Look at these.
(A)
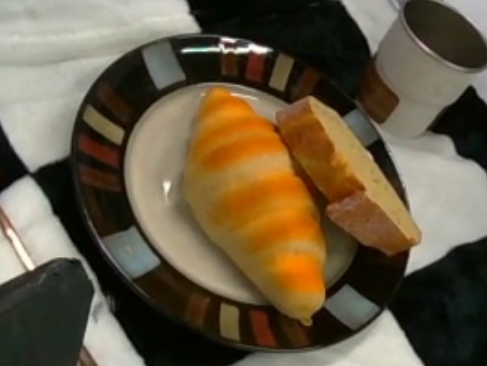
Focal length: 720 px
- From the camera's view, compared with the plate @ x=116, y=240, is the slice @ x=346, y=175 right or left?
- right
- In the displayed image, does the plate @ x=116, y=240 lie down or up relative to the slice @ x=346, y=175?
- down
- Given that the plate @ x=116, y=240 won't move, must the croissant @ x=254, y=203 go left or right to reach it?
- left
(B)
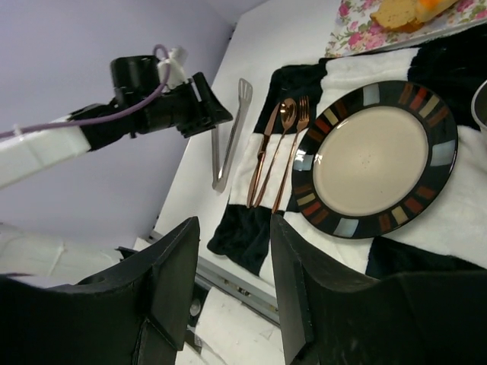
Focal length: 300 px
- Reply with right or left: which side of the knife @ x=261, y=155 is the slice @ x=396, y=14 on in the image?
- right
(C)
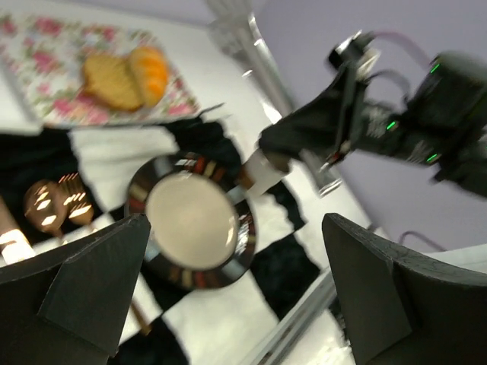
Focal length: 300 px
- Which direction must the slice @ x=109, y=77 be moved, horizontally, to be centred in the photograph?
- right
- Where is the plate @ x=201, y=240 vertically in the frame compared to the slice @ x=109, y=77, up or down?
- down
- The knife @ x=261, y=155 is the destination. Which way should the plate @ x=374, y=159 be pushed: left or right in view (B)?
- left
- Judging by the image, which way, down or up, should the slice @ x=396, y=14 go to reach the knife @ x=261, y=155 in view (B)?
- down
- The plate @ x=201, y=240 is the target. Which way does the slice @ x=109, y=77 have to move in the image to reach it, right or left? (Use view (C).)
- right
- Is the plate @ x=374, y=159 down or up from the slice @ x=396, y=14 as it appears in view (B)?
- down
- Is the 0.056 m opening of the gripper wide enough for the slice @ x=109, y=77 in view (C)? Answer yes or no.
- no
